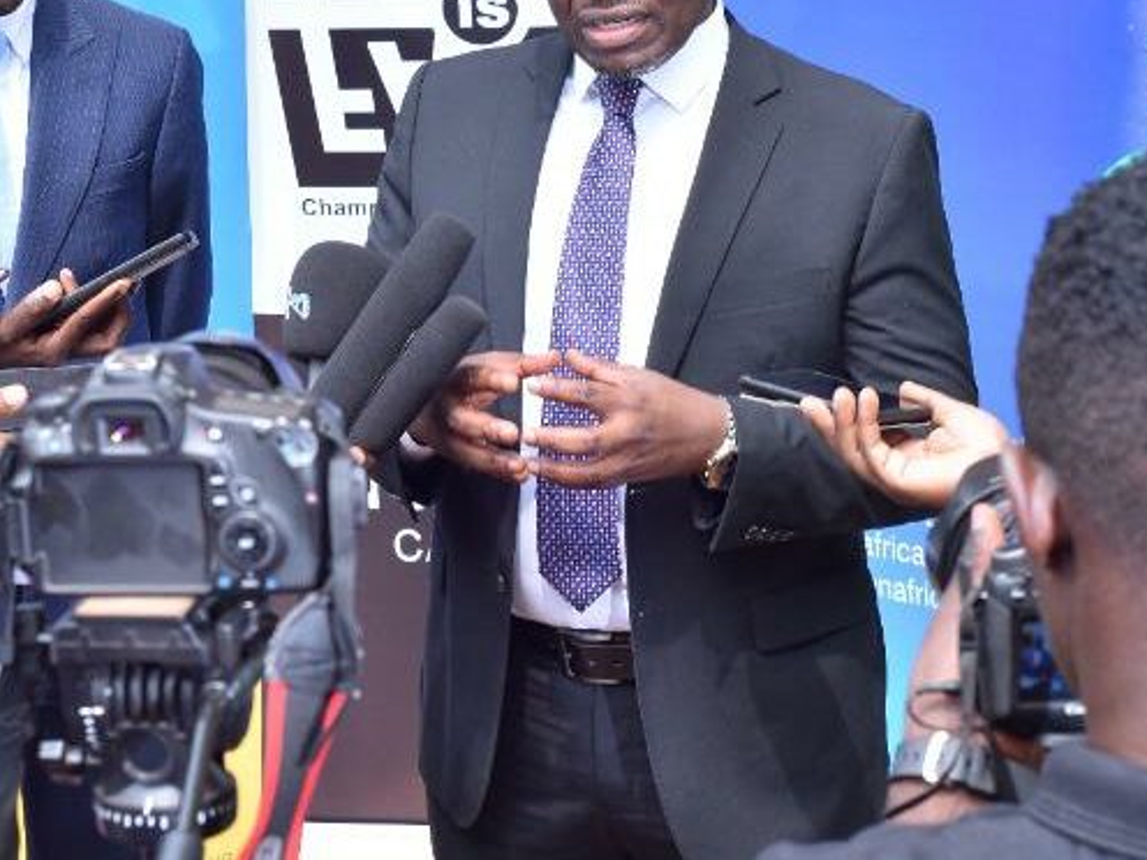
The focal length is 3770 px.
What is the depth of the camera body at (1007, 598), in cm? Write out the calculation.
Endpoints: (973, 464), (1065, 737)
True size ≈ 15.9 cm
Apparent size = √((1065 - 973)² + (737 - 464)²) = 288 px
Distance from the camera = focal length · true size / apparent size = 3770 · 15.9 / 288 = 208.1 cm
